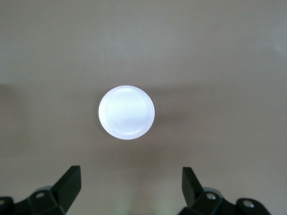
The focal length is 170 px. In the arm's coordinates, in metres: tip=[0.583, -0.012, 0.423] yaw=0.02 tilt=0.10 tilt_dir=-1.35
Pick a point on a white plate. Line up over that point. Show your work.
White plate: pixel (127, 112)
Going straight down, the gripper lands at: (137, 98)
Error right in the picture: about -0.035 m
Error up in the picture: about -0.046 m
Picture right, in the arm's axes = (cos(yaw), sin(yaw)) = (cos(0.02), sin(0.02)) = (1.000, 0.020)
Picture up, in the arm's axes = (-sin(yaw), cos(yaw)) = (-0.020, 1.000)
Move = error right * picture right + error up * picture up = -0.035 * (1.000, 0.020) + (-0.046) * (-0.020, 1.000) = (-0.034, -0.047) m
New position = tip + move = (0.583, -0.012) + (-0.034, -0.047) = (0.549, -0.059) m
Distance to move = sqrt((-0.034)^2 + (-0.047)^2) = 0.058 m
Lined up already (within 0.02 m)? 0.058 >= 0.02, so no
